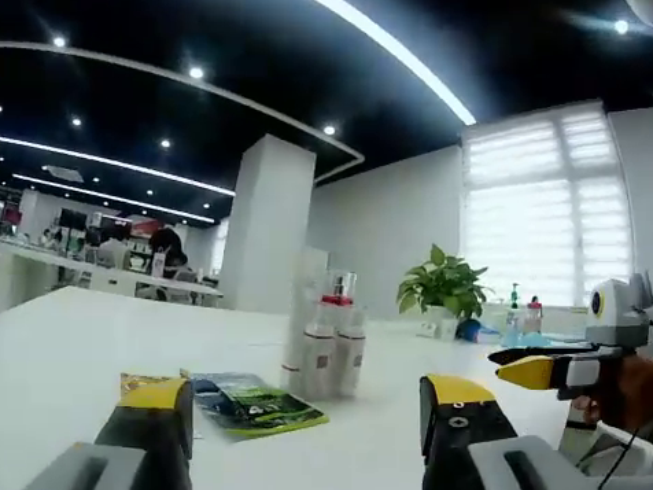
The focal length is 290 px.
### For this image, determine the depth of the potted plant near x=441, y=284.
Estimated at 1.08 m.

### The spot at pixel x=264, y=287 or the spot at pixel x=292, y=40: which one is nearer the camera?
It's the spot at pixel x=292, y=40.

### Q: distance between the spot at pixel x=158, y=250 and the potted plant near x=441, y=284?
Estimated: 2.94 m.

### How far is the spot at pixel x=442, y=282 from where the picture was taken?
That's 1.08 m.

### Let me check the distance from the spot at pixel x=292, y=40 to the spot at pixel x=505, y=251.
roughly 2.51 m

### Does the spot at pixel x=324, y=450 appear deeper in the image than the spot at pixel x=158, y=250? Reply YES or NO.
NO

### Which is farther away in this picture, the spot at pixel x=505, y=251 or the spot at pixel x=421, y=150?
The spot at pixel x=421, y=150, I'd say.

